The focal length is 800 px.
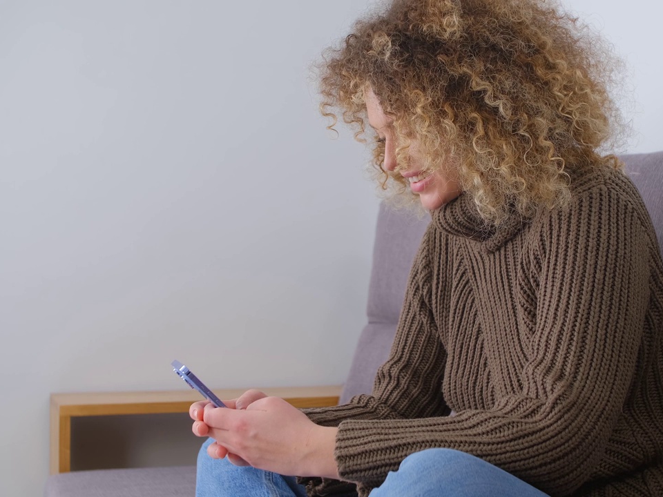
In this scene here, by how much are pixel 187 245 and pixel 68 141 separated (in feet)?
1.33

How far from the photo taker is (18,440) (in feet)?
6.70

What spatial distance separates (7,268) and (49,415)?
0.39 metres

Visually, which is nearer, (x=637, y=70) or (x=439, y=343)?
(x=439, y=343)

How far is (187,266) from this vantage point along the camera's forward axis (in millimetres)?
2191

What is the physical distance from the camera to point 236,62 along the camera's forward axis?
224 centimetres

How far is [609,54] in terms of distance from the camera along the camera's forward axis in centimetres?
110

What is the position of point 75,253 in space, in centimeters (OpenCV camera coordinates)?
(-66, 1, 207)

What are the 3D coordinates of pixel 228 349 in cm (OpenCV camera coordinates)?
(-29, 28, 225)

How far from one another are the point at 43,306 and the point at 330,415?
3.94 ft

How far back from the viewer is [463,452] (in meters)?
0.74

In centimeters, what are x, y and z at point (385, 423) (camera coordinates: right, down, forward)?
(6, 19, 88)

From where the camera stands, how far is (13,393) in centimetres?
202

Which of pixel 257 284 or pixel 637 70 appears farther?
pixel 257 284

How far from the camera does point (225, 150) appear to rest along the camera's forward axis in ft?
7.31

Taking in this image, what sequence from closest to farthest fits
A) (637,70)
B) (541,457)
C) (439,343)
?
(541,457) < (439,343) < (637,70)

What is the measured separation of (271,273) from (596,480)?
4.87 ft

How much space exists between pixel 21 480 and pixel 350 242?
43.1 inches

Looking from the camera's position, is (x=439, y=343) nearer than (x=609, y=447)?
No

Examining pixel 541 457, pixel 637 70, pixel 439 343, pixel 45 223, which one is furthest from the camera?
pixel 45 223

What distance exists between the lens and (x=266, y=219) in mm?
2279

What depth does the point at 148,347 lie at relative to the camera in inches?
84.9

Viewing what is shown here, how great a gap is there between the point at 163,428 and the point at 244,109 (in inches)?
35.8
